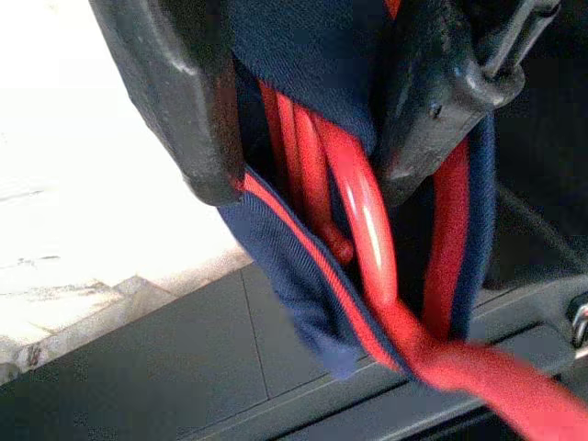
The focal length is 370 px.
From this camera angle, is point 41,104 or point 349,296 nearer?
point 349,296

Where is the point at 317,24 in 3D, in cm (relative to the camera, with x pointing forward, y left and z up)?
(7.6, -0.5, 4.2)

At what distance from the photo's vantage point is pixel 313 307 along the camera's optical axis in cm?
11.6

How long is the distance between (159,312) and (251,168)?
88.8 centimetres

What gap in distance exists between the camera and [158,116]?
62 mm

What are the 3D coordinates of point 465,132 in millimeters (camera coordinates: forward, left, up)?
(65, -30, 17)

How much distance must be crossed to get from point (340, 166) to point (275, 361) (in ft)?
2.228

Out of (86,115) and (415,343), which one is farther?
(86,115)

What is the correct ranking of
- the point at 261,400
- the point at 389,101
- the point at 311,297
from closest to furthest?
the point at 389,101 < the point at 311,297 < the point at 261,400

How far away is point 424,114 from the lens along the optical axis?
0.205 feet

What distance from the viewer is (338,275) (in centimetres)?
8.3

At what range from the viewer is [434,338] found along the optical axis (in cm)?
7.2

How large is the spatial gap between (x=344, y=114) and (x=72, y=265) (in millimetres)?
1168

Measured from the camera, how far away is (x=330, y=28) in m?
0.076

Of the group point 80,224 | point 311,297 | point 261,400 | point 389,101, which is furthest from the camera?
point 80,224

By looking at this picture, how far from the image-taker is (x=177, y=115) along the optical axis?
2.37 inches

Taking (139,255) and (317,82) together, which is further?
(139,255)

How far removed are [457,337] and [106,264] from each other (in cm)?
114.7

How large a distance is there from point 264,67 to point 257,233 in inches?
2.25

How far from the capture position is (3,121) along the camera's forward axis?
0.735 metres

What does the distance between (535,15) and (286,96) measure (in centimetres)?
4.5

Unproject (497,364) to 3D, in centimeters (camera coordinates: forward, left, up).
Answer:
(6.1, -3.4, -2.3)

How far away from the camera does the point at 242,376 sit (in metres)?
0.706
